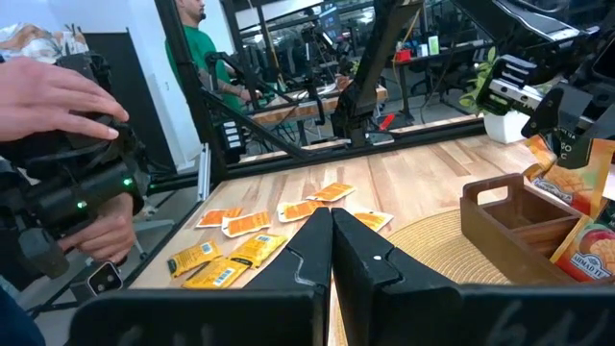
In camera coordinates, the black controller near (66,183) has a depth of 0.319 meters.
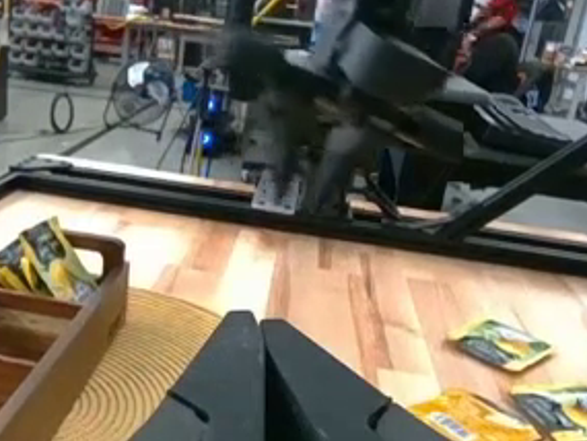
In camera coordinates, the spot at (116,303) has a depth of 0.452 meters.
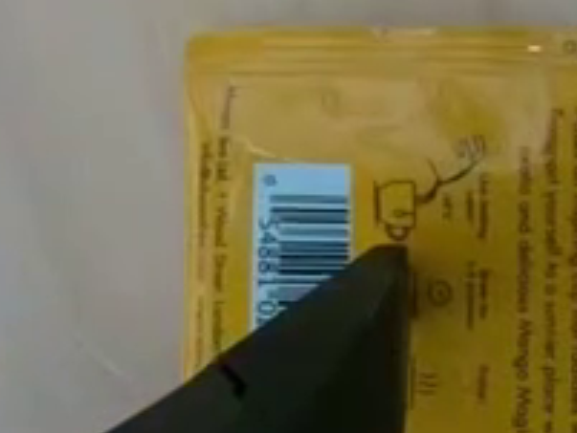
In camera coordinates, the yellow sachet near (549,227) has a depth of 0.108 meters.
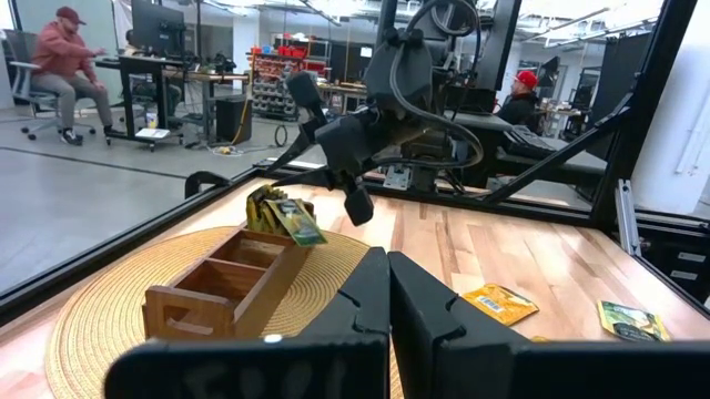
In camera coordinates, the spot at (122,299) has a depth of 0.359 meters.
